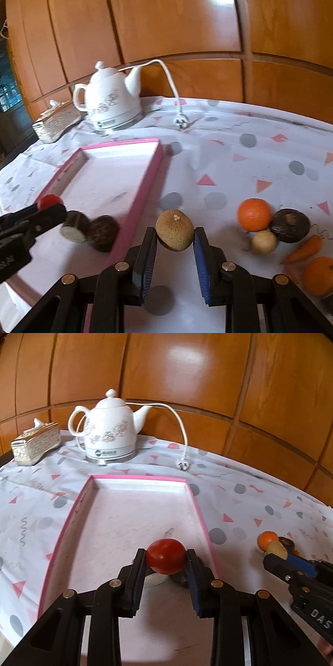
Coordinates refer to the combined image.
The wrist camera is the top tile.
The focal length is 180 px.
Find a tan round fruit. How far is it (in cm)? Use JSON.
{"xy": [175, 234], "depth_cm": 10.6}
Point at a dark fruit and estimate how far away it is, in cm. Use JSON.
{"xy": [290, 225], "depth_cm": 15.2}
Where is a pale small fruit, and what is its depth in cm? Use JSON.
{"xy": [263, 241], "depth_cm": 15.1}
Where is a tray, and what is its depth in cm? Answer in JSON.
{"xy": [149, 178], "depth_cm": 24.2}
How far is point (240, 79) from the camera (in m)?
0.359
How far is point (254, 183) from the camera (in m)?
0.234
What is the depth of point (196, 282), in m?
0.149
